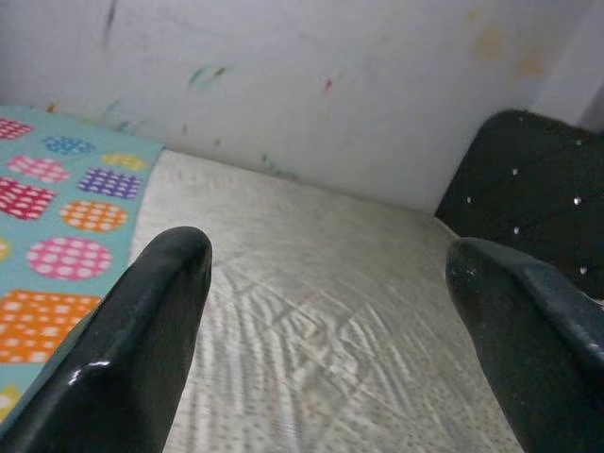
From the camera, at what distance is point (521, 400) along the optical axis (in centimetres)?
7.2

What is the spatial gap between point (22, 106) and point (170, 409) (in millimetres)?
1365

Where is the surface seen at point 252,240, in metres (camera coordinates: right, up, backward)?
(-0.130, -0.034, -0.942)

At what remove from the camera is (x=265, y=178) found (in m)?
1.362

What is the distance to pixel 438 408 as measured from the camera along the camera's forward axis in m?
0.655

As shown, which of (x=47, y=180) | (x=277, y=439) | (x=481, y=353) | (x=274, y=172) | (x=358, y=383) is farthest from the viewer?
(x=274, y=172)

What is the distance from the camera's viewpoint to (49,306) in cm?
55.7

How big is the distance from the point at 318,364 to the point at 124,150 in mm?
858

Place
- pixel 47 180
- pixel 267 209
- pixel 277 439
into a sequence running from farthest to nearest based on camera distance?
pixel 267 209
pixel 47 180
pixel 277 439

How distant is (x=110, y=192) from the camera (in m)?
0.891

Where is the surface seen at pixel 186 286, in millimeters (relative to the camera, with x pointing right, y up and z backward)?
(-25, -13, -81)

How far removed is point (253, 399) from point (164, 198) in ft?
1.969

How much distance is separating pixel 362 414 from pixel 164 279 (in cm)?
59.3

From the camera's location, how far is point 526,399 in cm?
7.1

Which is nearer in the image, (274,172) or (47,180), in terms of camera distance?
(47,180)

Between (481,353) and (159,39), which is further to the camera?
(159,39)

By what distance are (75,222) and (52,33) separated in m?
0.689

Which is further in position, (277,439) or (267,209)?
(267,209)

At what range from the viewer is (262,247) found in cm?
92.8

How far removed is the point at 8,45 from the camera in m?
1.067

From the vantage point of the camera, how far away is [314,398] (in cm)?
57.9

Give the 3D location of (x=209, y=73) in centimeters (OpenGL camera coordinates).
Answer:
(-31.0, 50.0, -124.0)

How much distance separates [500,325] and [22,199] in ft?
2.943
